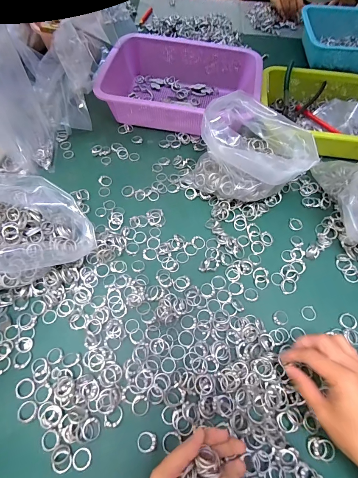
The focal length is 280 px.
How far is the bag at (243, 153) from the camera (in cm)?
44.8
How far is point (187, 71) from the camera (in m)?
0.547
